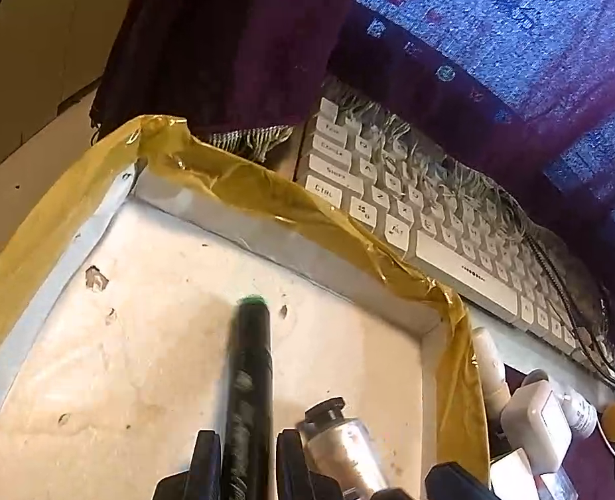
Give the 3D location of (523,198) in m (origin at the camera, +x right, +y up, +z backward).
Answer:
(0.187, 0.053, -0.318)

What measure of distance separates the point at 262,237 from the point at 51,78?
1200 mm

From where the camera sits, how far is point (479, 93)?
256 millimetres

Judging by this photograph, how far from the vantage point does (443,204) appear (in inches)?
10.95

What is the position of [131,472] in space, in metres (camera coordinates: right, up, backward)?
(-0.056, -0.071, -0.108)

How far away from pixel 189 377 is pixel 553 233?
35.7cm

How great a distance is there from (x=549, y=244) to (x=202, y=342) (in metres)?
0.335

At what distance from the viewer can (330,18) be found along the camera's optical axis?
0.187 metres

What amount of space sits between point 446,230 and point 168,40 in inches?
7.88

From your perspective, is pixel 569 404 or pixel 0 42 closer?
pixel 569 404

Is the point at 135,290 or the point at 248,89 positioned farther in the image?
the point at 248,89

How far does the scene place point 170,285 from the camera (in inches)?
6.29

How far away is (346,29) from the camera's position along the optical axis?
0.233 meters

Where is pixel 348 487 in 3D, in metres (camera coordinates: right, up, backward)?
(0.017, -0.081, -0.124)

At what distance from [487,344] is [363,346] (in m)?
0.082

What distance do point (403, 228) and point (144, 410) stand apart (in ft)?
0.572

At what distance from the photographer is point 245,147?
21.4 cm

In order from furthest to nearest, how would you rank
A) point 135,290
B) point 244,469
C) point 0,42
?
1. point 0,42
2. point 135,290
3. point 244,469

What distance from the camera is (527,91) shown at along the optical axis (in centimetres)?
25.0

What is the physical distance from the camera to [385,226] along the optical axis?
23.1 cm

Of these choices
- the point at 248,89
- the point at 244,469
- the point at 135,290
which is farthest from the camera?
the point at 248,89

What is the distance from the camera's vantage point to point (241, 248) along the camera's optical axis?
0.628ft

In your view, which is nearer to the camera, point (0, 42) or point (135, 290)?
point (135, 290)
